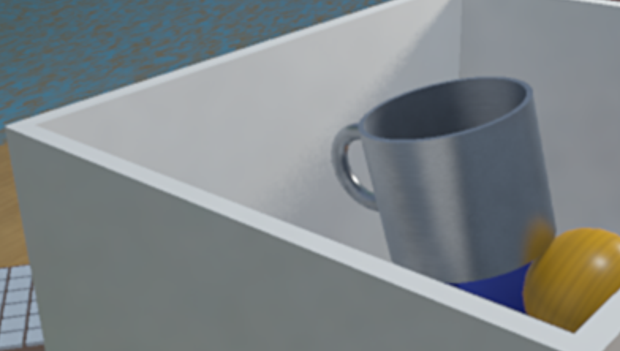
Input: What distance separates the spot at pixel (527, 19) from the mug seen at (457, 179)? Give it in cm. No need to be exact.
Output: Around 28 centimeters
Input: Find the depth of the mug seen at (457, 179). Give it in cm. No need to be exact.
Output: Around 42 centimeters
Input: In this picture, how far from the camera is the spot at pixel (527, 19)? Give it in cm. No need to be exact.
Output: Around 66 centimeters
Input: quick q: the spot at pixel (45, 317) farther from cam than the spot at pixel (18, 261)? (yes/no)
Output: No
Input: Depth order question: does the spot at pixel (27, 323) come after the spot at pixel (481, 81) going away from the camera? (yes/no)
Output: Yes
